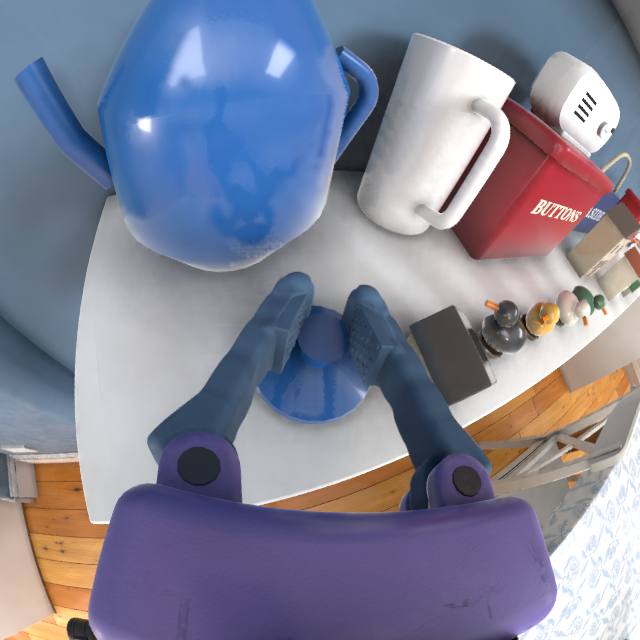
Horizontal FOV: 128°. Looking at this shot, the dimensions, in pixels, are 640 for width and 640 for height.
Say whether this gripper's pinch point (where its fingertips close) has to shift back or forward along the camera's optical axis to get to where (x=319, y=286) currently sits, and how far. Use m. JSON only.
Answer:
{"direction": "forward", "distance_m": 0.045}

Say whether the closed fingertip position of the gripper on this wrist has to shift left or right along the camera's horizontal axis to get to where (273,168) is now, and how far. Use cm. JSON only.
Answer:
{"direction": "left", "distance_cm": 2.1}

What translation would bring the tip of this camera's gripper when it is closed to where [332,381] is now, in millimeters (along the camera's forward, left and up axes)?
(3, -3, -37)

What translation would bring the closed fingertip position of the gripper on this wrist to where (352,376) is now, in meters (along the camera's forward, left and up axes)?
(0.008, -0.013, -0.036)

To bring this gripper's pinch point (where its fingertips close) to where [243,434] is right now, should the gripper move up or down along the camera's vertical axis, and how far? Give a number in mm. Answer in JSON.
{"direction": "down", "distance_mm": 63}

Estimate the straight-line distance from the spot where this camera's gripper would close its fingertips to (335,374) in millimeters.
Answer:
35

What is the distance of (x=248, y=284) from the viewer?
17.1 cm

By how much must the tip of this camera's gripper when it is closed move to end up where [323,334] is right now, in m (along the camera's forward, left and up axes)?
(-0.009, 0.002, -0.013)

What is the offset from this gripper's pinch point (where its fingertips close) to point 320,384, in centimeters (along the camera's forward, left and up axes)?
(0.1, 0.3, -3.8)

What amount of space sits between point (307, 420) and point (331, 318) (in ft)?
0.17

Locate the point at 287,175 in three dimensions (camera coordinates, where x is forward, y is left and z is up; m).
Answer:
(0.104, 0.013, 0.058)

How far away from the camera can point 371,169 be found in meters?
0.20

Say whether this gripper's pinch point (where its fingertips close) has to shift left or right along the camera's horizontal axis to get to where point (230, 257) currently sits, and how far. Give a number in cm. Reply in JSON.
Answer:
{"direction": "left", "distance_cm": 4.5}

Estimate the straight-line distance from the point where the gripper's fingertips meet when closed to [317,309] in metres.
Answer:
0.03

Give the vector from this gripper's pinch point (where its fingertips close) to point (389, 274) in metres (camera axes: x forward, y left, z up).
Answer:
(0.062, -0.046, 0.025)

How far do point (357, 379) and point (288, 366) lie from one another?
36 millimetres

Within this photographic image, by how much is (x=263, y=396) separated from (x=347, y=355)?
1.87 inches

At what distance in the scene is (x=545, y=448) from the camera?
2.282 ft

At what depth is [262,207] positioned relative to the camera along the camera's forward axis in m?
0.11

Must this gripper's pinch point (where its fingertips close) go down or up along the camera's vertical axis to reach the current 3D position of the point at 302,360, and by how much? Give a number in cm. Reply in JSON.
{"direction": "down", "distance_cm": 2.7}
